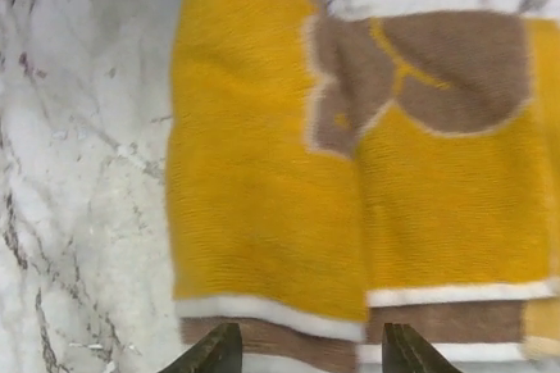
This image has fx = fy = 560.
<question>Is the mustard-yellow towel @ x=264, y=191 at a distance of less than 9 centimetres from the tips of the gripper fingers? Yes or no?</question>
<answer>yes</answer>
